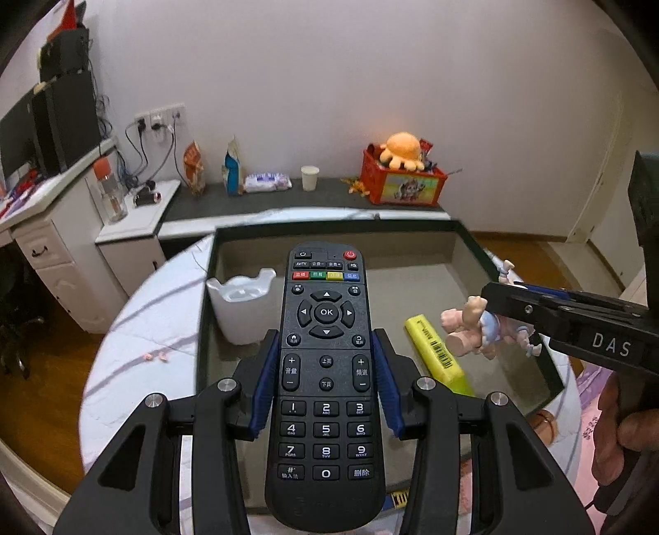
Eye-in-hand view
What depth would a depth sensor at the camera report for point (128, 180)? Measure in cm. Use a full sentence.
The camera is separated from point (128, 180) by 85.9 centimetres.
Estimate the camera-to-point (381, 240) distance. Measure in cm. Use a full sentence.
Relative to the camera, point (381, 240) sits at a depth of 27.4 centimetres.
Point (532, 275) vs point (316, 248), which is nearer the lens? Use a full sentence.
Point (532, 275) and point (316, 248) differ in depth, and the closer of them is point (316, 248).
